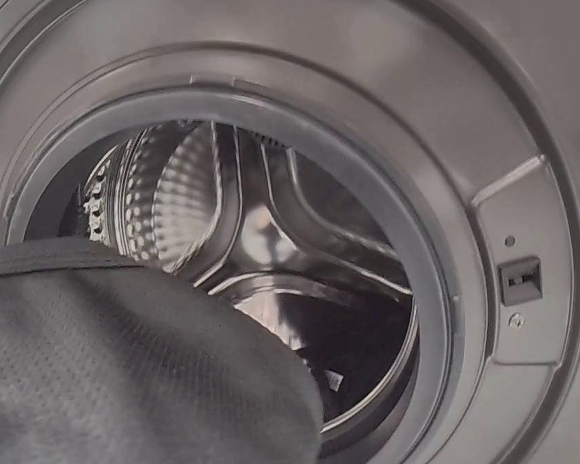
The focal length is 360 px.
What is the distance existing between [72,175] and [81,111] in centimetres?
5.2

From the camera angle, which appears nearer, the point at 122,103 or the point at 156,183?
the point at 122,103

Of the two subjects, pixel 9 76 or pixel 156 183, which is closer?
pixel 9 76

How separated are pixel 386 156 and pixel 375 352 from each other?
345mm

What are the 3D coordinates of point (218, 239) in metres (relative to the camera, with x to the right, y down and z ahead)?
(-0.097, 0.010, 0.485)

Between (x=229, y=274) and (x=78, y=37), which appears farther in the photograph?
(x=229, y=274)

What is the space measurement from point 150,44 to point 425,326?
202mm

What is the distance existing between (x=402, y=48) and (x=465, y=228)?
0.09 metres

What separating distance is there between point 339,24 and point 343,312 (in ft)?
1.31

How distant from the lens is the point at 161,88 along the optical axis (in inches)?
6.64

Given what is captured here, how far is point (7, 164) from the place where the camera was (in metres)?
0.20

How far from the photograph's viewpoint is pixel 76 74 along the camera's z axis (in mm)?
177

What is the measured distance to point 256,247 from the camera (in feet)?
1.57

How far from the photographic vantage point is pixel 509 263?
0.558 feet

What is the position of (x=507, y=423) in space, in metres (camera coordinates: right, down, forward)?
(0.140, 0.108, 0.189)

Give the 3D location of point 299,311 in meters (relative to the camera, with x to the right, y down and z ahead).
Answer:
(0.015, 0.112, 0.509)

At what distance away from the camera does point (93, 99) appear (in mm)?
178

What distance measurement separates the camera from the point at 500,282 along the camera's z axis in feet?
0.57

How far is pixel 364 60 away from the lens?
159 mm

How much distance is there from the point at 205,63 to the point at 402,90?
3.63 inches

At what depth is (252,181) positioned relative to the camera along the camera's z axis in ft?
1.51
